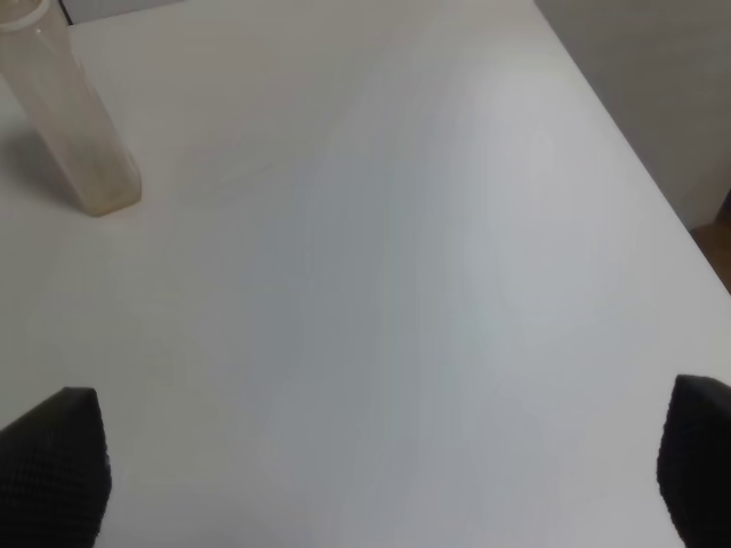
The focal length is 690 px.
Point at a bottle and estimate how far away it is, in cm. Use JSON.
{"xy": [73, 125], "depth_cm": 43.3}
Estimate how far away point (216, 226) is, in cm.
46.6
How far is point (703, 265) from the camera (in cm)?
41.2
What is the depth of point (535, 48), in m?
0.56
